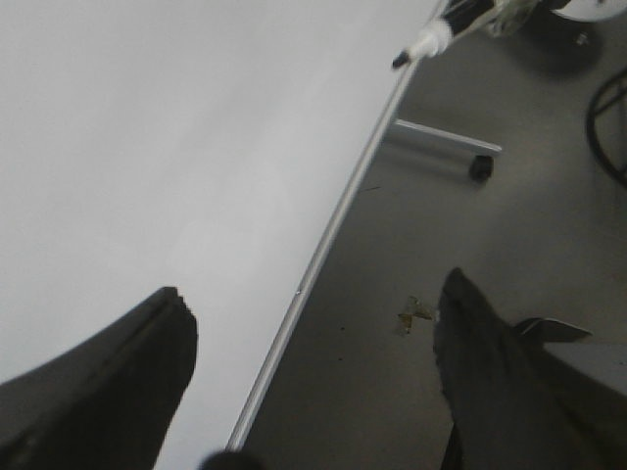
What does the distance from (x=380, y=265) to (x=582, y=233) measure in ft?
1.636

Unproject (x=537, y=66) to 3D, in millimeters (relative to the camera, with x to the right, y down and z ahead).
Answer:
(655, -432, 1423)

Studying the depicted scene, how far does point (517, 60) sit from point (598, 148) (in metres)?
0.358

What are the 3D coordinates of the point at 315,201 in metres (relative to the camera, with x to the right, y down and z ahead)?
(0.002, -0.012, 0.481)

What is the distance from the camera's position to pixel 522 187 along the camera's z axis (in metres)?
1.260

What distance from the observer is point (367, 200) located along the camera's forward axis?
1293 mm

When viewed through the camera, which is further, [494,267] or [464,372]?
[494,267]

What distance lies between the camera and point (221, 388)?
1.341 feet

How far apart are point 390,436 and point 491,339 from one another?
1.058 m

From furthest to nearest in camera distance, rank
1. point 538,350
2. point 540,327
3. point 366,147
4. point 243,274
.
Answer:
point 540,327 → point 366,147 → point 243,274 → point 538,350

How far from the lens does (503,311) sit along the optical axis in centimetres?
112.4

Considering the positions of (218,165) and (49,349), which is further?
(218,165)

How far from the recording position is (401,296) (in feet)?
3.837

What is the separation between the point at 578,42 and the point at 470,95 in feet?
1.219

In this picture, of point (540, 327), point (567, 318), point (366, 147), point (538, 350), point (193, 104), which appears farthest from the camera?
point (567, 318)

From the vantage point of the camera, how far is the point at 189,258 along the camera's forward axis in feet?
1.239

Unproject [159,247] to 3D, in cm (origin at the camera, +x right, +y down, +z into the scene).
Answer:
(-11.5, 2.5, 35.8)

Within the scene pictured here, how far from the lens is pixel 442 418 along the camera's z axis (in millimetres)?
1038

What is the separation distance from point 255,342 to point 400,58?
0.320 meters

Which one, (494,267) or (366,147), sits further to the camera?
(494,267)

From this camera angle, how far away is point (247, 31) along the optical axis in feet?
1.315

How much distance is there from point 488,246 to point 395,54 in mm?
775

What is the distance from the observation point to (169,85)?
356 millimetres
